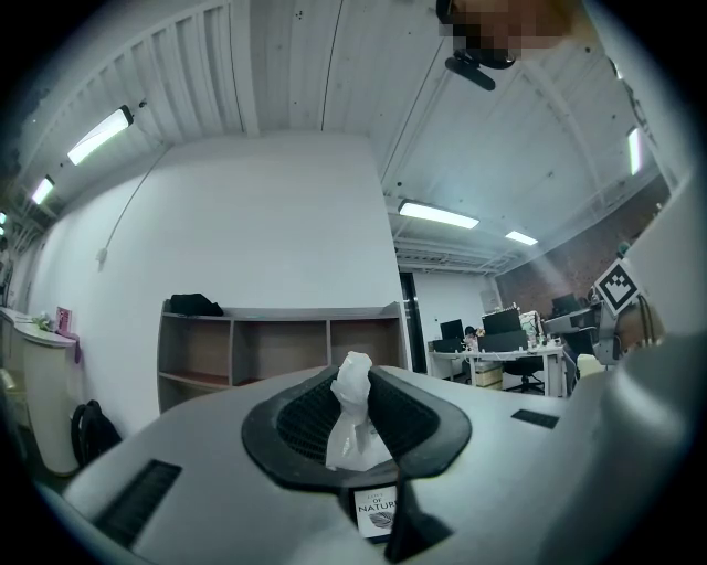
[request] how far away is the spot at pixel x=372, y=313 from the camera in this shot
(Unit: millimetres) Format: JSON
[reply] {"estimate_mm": 668}
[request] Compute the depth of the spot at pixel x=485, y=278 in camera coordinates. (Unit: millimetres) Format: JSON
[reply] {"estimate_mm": 4133}
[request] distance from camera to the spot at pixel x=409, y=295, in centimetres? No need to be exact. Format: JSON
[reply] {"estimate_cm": 369}
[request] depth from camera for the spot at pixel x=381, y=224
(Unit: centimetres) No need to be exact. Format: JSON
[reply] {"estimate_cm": 86}
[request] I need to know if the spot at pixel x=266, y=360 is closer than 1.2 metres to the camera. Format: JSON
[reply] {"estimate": true}
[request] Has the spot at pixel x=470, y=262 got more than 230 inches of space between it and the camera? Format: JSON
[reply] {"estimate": false}
